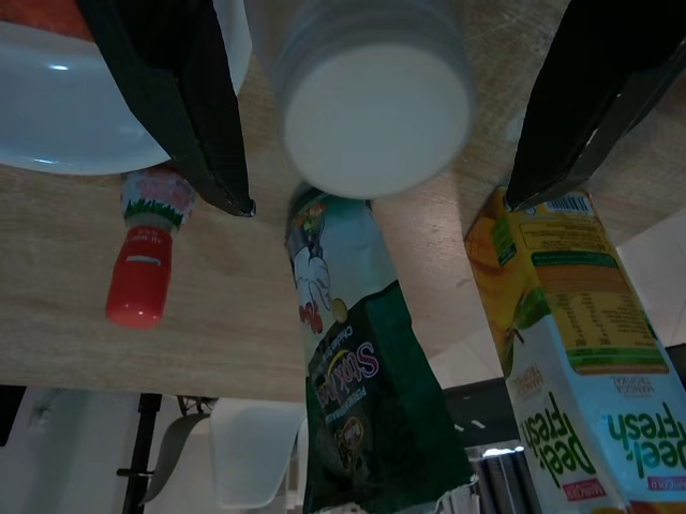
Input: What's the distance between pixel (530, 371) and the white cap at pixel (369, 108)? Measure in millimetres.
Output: 220 millimetres
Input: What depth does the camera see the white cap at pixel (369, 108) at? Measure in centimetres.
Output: 7.7 centimetres
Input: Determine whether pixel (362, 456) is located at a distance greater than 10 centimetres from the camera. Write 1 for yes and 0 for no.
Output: 1
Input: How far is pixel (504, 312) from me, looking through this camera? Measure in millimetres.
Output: 275 millimetres
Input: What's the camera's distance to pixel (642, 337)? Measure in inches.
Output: 9.1 inches
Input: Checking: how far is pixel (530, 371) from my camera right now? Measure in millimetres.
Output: 248 millimetres
